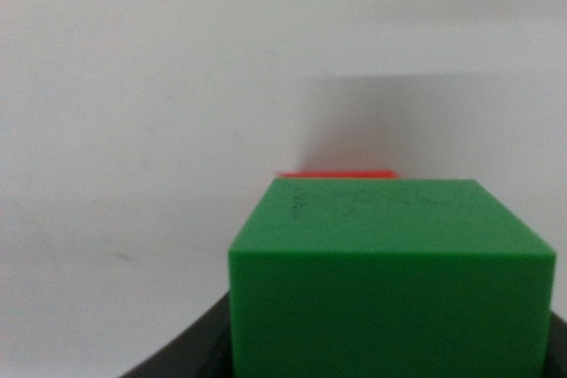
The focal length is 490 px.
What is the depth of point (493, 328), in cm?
8.5
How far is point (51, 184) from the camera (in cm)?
25.4
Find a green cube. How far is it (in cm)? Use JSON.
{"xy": [391, 275], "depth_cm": 7.9}
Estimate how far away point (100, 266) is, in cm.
25.6
